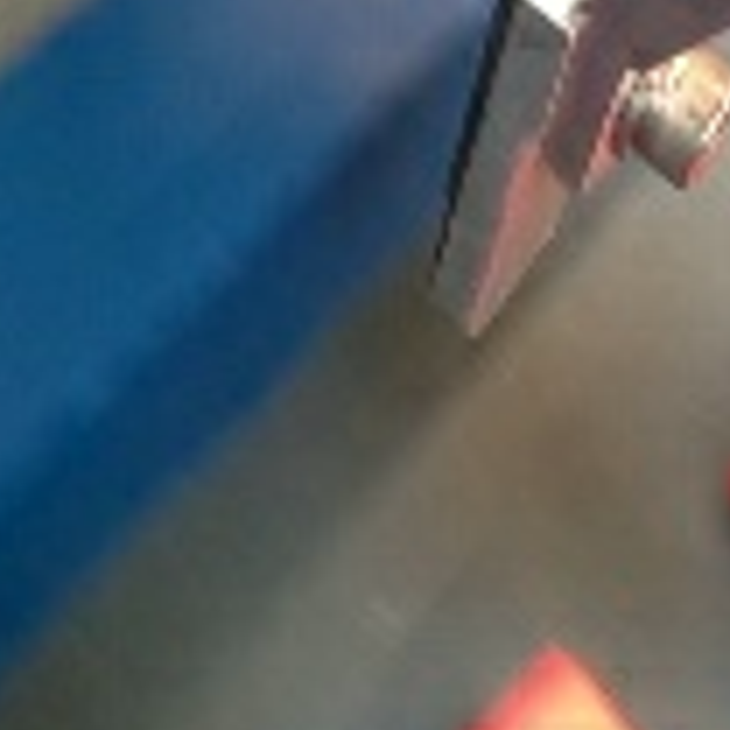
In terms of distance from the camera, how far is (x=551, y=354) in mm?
173

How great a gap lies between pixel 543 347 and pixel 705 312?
2.5 cm

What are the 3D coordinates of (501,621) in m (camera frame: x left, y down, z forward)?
(-0.018, 0.026, 0.157)

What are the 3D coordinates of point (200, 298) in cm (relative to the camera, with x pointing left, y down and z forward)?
(2.0, -0.6, 13.1)

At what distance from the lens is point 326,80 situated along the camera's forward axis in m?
0.14

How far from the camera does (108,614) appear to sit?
0.496 ft

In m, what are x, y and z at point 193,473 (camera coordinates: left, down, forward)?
(0.025, 0.012, 0.160)

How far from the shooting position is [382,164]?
151 mm

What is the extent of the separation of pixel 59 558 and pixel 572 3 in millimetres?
80

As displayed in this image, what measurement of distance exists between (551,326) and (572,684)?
0.06 meters

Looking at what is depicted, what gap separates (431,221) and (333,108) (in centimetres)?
4.3

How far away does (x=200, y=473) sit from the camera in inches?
6.30

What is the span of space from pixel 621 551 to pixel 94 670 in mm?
74

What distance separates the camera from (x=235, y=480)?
0.16m

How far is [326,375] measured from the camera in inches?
6.60

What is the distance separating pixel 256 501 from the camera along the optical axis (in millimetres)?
160

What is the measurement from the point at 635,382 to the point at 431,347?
3.0 centimetres

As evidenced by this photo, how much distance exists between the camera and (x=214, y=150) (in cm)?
13.6
